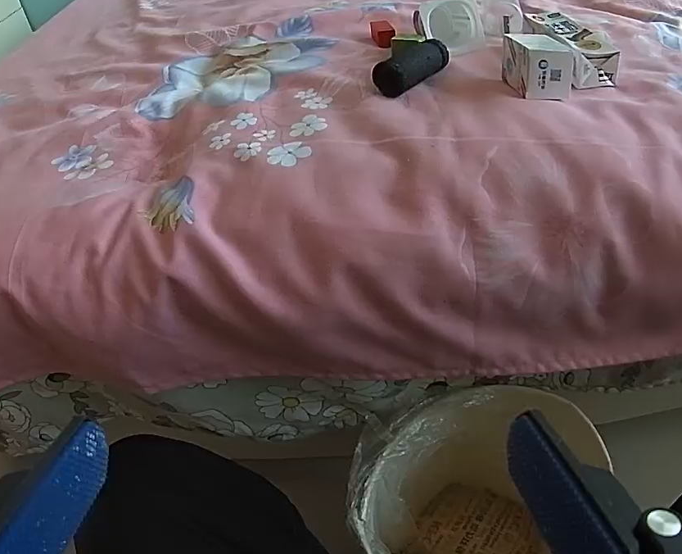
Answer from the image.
Prompt: So how far away from us is point (561, 53) in this picture?
Response: 0.345 m

Prompt: Does point (210, 217) sit beyond the 0.7 m mark from the camera?
Response: No

Prompt: Camera-to-point (18, 489) range?
Response: 0.074 m

Prompt: Of point (20, 10) and point (124, 224), which has the smaller depth?
Response: Point (124, 224)

Prompt: What is the depth value of point (167, 208)?
Response: 0.351 m

Prompt: please estimate depth for point (150, 310)
Response: 0.343 m

Prompt: Can you estimate how far point (18, 489) is from point (150, 310)?
Response: 0.280 m

Prompt: Distance from point (210, 217) to point (20, 10)?
Response: 2.717 m

